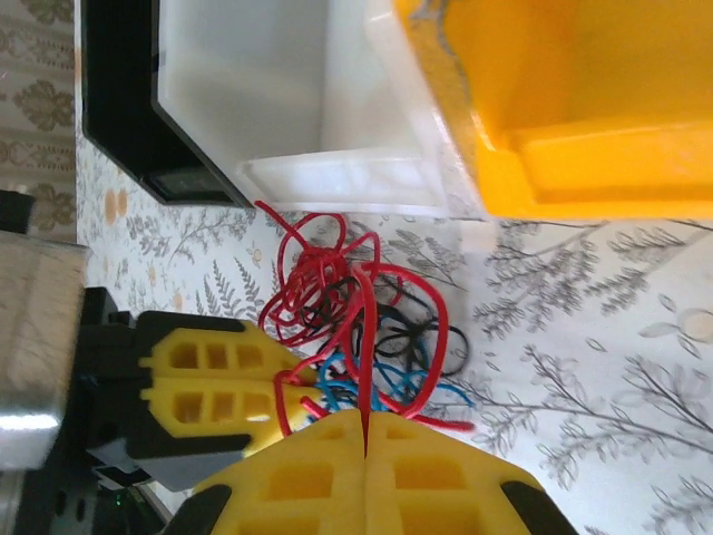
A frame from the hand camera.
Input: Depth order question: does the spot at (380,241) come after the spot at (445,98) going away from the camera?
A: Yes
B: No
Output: A
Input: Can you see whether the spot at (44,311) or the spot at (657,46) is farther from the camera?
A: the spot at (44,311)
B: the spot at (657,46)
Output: B
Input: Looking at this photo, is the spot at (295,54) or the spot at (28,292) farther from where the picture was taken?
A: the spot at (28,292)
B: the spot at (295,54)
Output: B
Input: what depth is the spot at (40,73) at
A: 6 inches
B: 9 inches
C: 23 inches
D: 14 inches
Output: C
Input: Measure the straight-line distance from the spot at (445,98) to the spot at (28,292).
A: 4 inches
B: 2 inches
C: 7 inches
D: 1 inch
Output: A
